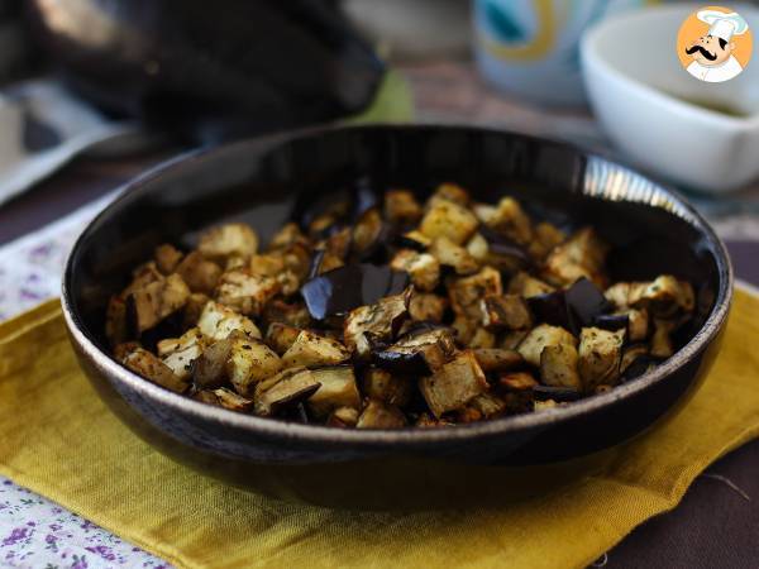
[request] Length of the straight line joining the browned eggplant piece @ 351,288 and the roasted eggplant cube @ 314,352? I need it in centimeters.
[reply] Approximately 3.6 centimetres
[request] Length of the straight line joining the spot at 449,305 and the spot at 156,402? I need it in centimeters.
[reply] Approximately 12.2 centimetres
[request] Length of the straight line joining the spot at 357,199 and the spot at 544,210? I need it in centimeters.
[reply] Approximately 6.9 centimetres
